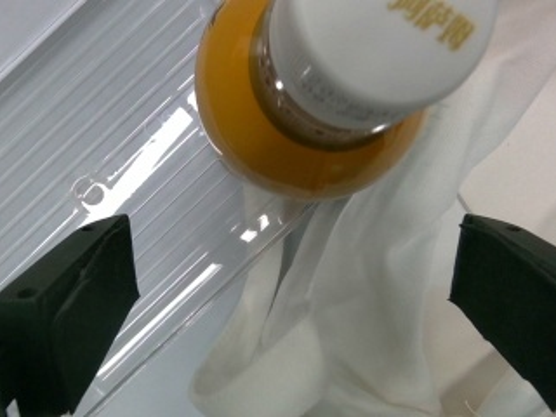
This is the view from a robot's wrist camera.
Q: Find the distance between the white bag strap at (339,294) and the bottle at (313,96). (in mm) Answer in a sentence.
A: From the white bag strap at (339,294) to the bottle at (313,96) it is 148 millimeters.
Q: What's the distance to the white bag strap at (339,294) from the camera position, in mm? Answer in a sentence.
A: The range from the camera to the white bag strap at (339,294) is 193 millimeters.
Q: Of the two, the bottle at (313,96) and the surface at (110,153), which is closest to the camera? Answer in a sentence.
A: Comparing the bottle at (313,96) with the surface at (110,153), the nearer to the camera is the bottle at (313,96).
